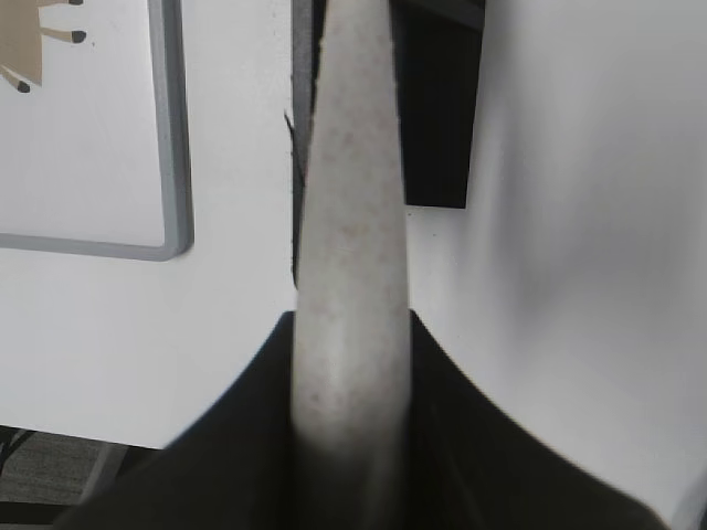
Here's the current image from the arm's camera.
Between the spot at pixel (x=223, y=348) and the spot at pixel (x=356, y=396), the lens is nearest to the spot at pixel (x=356, y=396).
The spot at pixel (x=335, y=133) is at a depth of 9 centimetres.
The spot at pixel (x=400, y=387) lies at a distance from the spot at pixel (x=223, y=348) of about 22 centimetres.
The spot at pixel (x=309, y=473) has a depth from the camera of 8 centimetres.
